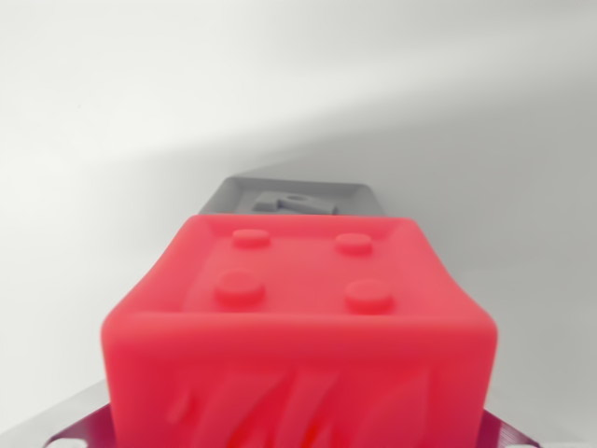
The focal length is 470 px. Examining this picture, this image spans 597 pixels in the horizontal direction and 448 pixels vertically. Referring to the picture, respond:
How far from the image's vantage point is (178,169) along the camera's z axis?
177 mm

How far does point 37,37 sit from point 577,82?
18.9 cm

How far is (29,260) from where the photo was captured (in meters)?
0.188

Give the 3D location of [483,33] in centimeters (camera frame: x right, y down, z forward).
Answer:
(6.1, -6.6, 16.3)

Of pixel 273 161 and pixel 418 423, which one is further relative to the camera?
pixel 273 161

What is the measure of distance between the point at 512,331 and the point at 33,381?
0.669 feet

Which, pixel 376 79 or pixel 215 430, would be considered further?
pixel 376 79

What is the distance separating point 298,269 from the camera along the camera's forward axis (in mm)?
83

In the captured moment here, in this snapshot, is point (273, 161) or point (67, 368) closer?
point (273, 161)

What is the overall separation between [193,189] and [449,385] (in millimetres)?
131

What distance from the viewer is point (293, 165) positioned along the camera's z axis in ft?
0.580

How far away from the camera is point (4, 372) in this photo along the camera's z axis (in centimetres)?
20.2

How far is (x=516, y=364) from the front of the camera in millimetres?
202

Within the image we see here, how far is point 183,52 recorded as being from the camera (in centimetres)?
16.5

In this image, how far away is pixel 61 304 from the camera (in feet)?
0.634

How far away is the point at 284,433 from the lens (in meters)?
0.073

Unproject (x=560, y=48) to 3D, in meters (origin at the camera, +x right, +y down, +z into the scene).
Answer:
(0.088, -0.062, 0.165)

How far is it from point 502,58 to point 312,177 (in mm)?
78

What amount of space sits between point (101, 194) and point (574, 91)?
0.581ft

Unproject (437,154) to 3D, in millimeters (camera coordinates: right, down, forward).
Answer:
(49, -26, 176)

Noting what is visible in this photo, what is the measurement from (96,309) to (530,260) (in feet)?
0.576

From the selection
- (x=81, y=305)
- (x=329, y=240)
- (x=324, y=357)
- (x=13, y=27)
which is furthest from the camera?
(x=81, y=305)

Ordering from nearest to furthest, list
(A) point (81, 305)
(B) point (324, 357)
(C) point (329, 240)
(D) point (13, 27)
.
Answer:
(B) point (324, 357) < (C) point (329, 240) < (D) point (13, 27) < (A) point (81, 305)
